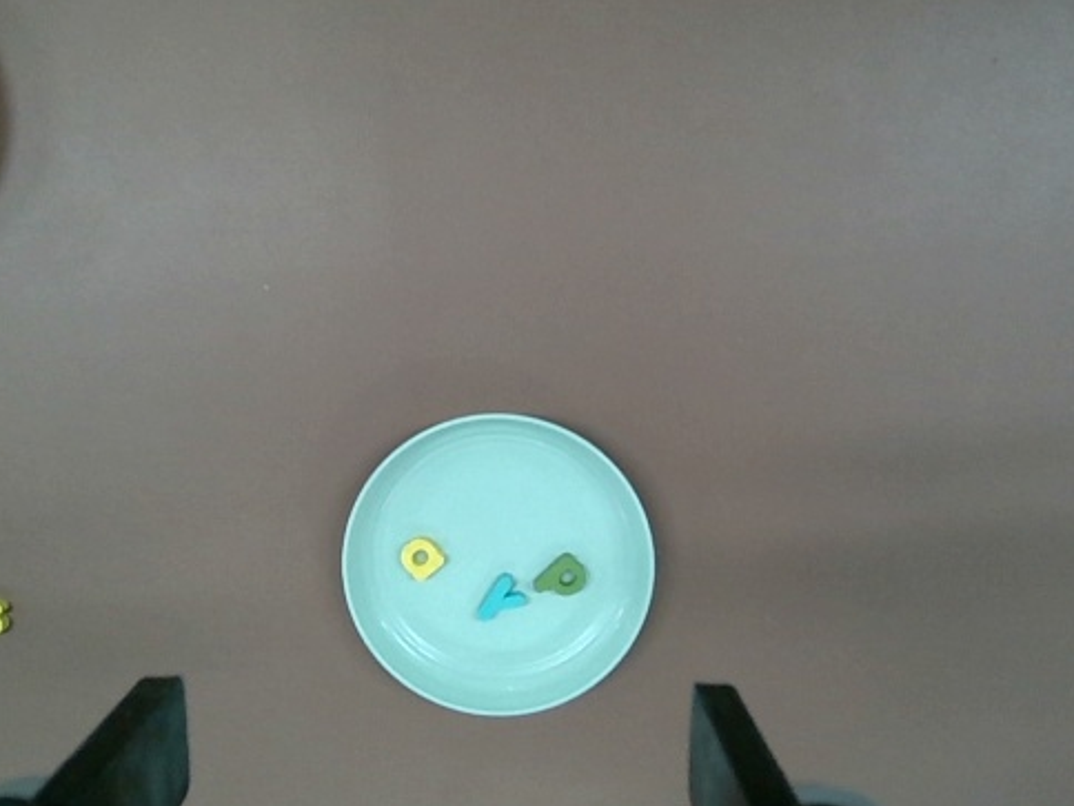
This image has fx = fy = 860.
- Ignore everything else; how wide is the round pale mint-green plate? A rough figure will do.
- 8 inches
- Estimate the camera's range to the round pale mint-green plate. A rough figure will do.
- 22 inches
